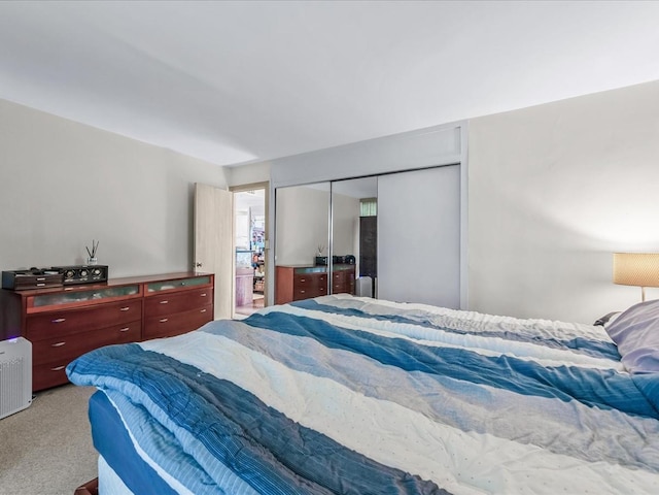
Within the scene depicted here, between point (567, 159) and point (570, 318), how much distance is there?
135cm

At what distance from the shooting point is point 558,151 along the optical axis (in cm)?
261

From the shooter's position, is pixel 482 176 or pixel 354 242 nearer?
pixel 482 176

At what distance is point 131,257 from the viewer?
11.9 ft

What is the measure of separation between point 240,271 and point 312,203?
2.66 meters

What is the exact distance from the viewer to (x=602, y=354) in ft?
4.49

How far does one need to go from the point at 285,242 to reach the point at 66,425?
2.97m

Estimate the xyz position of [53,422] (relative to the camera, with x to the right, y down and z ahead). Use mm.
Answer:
(-1892, 1194, 2047)

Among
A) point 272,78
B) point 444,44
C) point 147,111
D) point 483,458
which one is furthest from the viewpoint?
point 147,111

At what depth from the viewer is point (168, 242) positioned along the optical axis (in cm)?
404

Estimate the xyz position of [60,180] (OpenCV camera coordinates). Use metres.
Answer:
(-2.69, -0.66, 2.99)

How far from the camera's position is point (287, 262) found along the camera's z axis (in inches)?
175

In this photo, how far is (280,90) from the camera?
2.46m

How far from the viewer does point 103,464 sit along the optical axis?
47.4 inches

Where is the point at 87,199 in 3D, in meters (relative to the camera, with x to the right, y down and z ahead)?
(-2.59, -0.51, 3.19)

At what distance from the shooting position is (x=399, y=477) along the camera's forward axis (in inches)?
25.5

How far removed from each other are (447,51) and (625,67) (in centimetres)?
133

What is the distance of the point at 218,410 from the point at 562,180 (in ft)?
10.1

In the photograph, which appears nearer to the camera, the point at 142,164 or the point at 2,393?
the point at 2,393

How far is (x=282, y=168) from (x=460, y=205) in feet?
8.27

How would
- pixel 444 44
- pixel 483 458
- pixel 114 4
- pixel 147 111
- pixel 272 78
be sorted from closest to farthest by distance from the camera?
pixel 483 458 < pixel 114 4 < pixel 444 44 < pixel 272 78 < pixel 147 111

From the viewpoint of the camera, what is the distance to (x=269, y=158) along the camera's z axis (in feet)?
14.4

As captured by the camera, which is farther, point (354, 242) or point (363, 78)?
point (354, 242)
